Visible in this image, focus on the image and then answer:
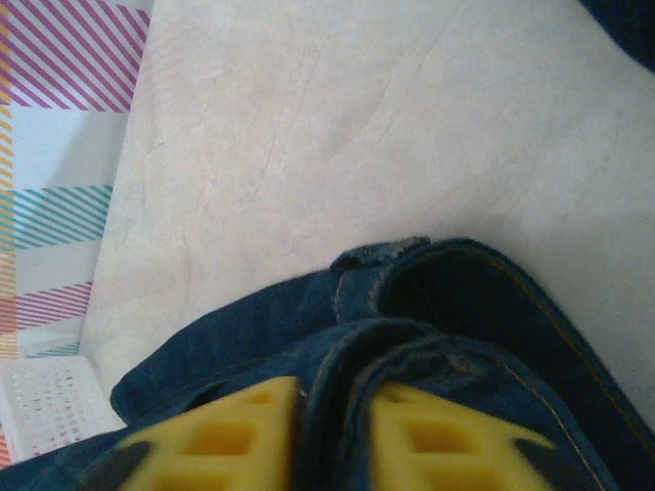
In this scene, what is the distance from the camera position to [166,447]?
0.062 meters

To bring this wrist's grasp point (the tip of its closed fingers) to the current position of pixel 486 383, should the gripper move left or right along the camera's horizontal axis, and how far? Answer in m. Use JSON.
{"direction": "right", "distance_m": 0.040}

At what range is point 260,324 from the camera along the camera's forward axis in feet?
0.757

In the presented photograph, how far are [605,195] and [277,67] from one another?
0.150 meters

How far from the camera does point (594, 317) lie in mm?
119

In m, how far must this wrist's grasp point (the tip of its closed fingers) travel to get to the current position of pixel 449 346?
0.031

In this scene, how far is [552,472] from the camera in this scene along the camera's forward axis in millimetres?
54

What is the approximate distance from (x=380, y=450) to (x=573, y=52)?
11.6 centimetres

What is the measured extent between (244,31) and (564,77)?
15.8 centimetres

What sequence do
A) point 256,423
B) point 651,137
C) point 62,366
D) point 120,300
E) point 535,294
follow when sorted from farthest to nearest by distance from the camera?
1. point 62,366
2. point 120,300
3. point 535,294
4. point 651,137
5. point 256,423

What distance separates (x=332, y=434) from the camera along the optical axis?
0.079 metres

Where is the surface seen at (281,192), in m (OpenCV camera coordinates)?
(-0.021, -0.028, 0.209)

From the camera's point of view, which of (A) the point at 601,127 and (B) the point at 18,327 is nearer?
(A) the point at 601,127

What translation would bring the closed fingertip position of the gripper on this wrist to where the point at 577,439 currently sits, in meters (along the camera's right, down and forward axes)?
(0.068, 0.017, 0.016)

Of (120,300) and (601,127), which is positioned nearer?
(601,127)

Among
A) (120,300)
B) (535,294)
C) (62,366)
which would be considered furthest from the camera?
(62,366)

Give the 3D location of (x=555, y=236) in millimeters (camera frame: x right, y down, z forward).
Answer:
(71, -3, 122)

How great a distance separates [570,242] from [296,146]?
0.411ft

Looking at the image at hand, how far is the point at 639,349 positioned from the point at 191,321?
27.9cm

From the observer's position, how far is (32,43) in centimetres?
25.6

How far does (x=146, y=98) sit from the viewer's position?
0.299m

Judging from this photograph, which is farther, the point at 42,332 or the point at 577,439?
the point at 42,332

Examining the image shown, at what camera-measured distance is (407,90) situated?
0.148m

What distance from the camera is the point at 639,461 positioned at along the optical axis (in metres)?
0.111

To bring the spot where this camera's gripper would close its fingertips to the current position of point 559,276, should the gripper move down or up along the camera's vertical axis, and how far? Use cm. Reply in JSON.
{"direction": "up", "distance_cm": 2.6}

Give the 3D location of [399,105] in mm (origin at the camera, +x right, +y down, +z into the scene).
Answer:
(29, -53, 152)

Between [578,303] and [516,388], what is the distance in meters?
0.037
